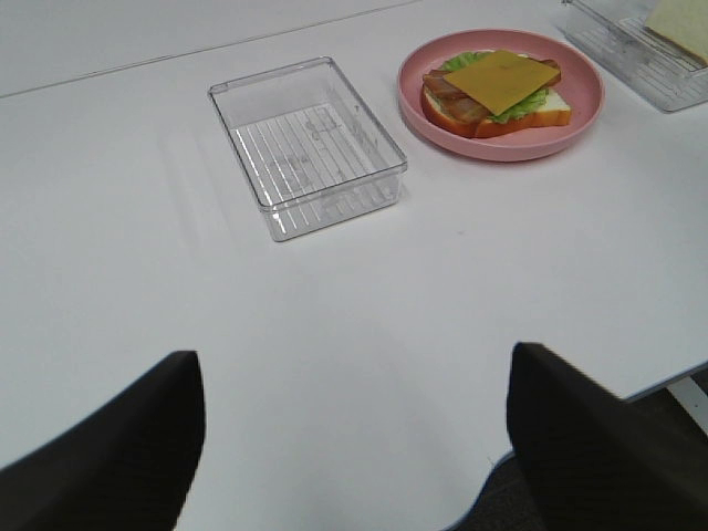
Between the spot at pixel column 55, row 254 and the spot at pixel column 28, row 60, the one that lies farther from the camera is the spot at pixel column 28, row 60.
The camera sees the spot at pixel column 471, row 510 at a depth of 33.4 centimeters.
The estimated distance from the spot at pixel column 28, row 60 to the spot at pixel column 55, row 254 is 34.4 centimeters.
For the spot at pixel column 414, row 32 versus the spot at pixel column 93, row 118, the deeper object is the spot at pixel column 414, row 32.
